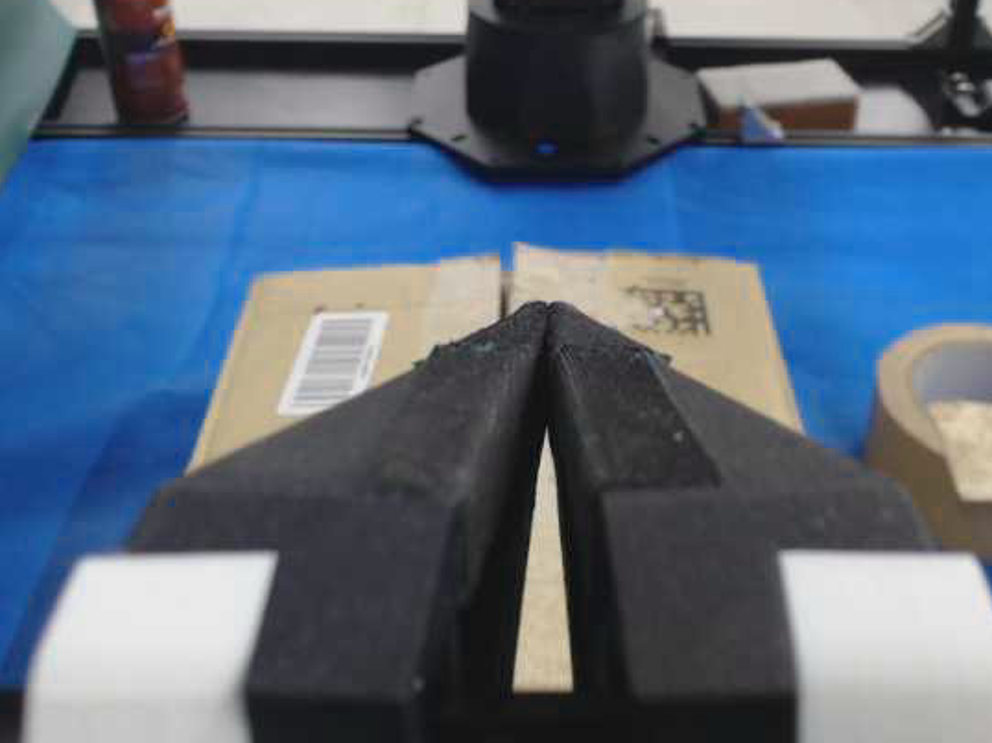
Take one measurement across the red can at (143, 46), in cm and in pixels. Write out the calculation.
Real size: about 5.5 cm
Edge pixels: (101, 55), (175, 41)
Size in the image = sqrt((175 - 101)^2 + (55 - 41)^2) = 75 px
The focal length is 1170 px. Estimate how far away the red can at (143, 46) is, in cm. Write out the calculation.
Depth = focal length * real size / size in the image = 1170 * 5.5 / 75 = 85.8 cm
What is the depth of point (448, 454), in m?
0.084
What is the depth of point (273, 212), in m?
0.737
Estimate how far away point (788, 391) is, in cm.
40.3
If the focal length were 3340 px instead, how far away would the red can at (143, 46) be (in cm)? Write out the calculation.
Depth = focal length * real size / size in the image = 3340 * 5.5 / 75 = 244.9 cm
